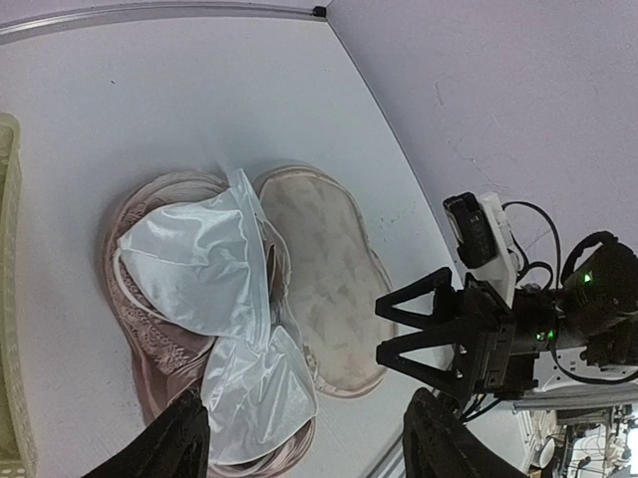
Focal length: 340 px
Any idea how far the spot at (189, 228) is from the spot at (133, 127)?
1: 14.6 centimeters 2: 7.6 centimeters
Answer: 1: 14.6 centimeters
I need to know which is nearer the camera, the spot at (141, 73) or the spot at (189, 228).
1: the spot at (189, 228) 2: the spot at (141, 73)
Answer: 1: the spot at (189, 228)
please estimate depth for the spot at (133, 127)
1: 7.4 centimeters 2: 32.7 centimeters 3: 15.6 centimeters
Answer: 2: 32.7 centimeters
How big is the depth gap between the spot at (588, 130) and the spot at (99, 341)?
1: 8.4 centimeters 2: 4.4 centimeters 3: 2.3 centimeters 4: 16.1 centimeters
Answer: 4: 16.1 centimeters
